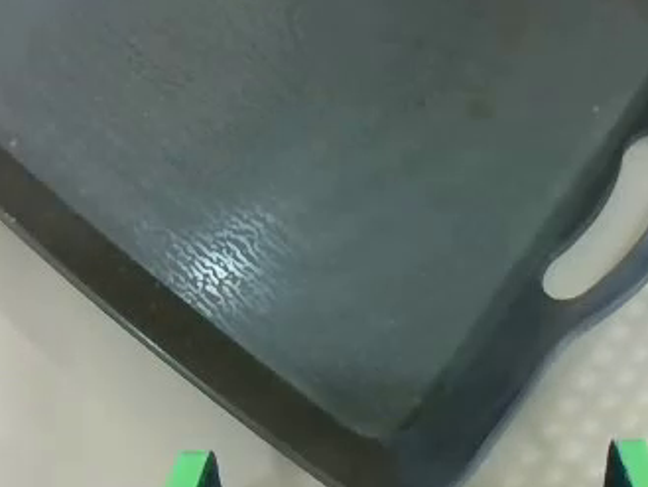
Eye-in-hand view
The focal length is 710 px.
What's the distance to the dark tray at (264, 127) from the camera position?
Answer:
10.6 in
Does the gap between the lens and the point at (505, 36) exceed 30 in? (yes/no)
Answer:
no
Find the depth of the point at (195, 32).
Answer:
10.8 in
